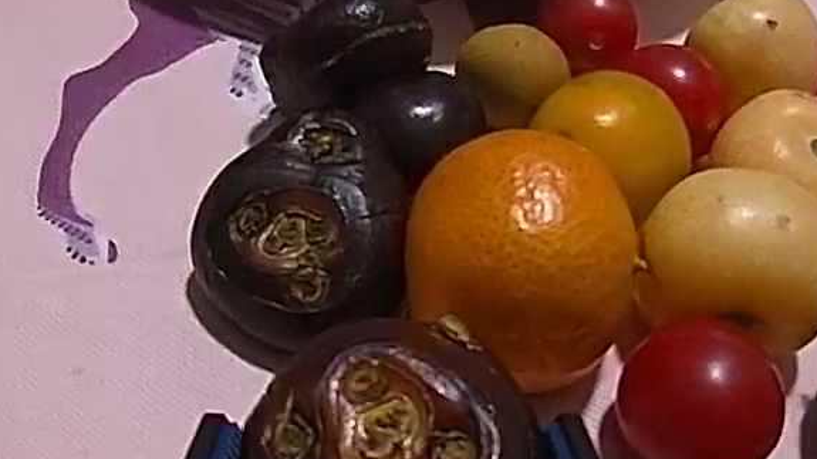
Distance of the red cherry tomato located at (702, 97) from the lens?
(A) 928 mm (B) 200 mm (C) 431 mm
B
